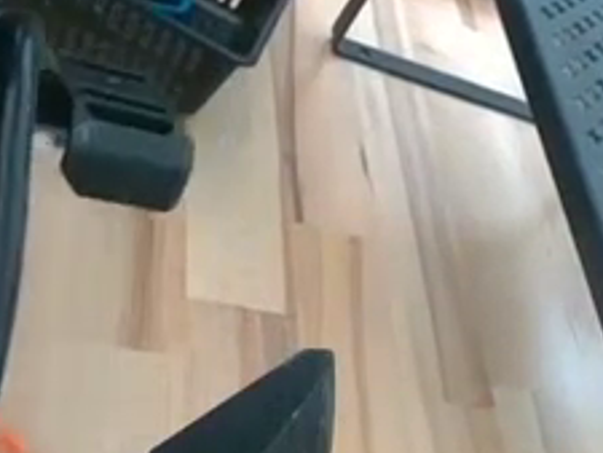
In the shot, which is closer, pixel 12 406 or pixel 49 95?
pixel 49 95

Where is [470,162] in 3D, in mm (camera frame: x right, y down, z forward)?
(94, -35, 472)

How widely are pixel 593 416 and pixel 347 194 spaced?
0.514 feet

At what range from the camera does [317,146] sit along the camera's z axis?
42.5 cm

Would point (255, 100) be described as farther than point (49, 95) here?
Yes

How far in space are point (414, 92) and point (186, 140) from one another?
28.2cm

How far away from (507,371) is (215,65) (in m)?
0.185

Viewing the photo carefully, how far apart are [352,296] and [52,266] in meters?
0.123

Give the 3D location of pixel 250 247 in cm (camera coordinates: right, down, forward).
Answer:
(-2.0, 0.9, 36.7)

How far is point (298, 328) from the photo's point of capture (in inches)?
13.87

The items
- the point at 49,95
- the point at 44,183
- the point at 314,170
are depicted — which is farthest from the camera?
the point at 314,170

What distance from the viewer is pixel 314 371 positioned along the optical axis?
0.096 m

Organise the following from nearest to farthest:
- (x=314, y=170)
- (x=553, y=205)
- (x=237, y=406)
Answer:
(x=237, y=406), (x=314, y=170), (x=553, y=205)

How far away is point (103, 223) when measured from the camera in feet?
1.127

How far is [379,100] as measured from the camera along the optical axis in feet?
1.543

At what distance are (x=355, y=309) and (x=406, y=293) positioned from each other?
1.23 inches

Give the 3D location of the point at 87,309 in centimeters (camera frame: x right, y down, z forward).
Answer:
(-7.4, 2.9, 31.8)

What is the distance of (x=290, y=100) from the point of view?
437 mm

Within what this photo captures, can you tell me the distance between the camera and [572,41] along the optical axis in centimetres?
30.9

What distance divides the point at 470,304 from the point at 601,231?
0.163 metres

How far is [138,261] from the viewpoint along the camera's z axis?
1.114 feet

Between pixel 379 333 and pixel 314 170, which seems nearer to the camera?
pixel 379 333

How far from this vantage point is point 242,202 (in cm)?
38.1
